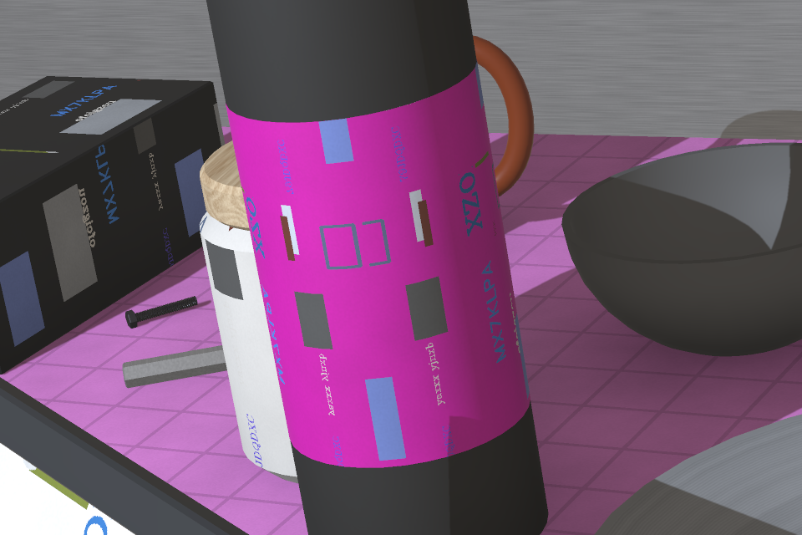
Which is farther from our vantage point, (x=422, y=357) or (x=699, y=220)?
(x=699, y=220)

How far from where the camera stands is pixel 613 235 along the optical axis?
1049mm

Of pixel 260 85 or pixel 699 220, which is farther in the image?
pixel 699 220

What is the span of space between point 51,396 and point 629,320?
22.4cm

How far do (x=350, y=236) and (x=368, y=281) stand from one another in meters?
0.01

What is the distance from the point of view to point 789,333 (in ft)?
3.22

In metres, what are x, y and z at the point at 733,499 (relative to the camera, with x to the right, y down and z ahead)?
(0.100, 0.070, 0.869)

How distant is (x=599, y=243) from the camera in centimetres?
104.1

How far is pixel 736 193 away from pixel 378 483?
0.828 ft

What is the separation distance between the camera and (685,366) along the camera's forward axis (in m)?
1.00

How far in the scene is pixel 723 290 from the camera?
0.96 metres

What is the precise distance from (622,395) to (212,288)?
146 mm

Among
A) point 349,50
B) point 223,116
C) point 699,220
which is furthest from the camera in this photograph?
point 223,116

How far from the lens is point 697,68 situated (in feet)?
4.54

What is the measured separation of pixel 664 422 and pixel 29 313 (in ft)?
0.91

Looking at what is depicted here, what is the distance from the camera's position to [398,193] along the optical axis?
0.84m

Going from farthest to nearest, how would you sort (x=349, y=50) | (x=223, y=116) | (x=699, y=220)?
1. (x=223, y=116)
2. (x=699, y=220)
3. (x=349, y=50)

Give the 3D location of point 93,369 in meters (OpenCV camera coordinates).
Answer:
(-0.116, 0.038, 1.092)

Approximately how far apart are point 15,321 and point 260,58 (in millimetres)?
307

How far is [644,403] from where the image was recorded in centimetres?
97.9

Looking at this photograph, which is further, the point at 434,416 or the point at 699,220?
the point at 699,220

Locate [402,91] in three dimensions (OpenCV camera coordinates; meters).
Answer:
(0.000, -0.050, 0.828)

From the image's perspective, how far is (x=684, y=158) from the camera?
3.485ft
